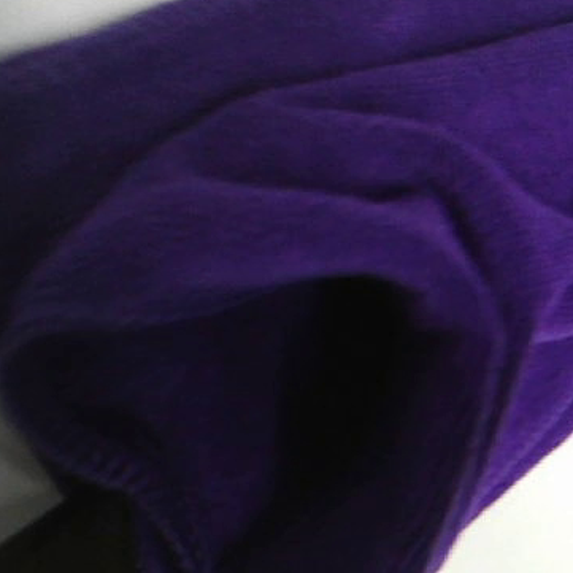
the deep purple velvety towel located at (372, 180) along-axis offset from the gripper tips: 31 mm.
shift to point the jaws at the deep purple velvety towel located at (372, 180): 4 mm left, then 50 mm up.
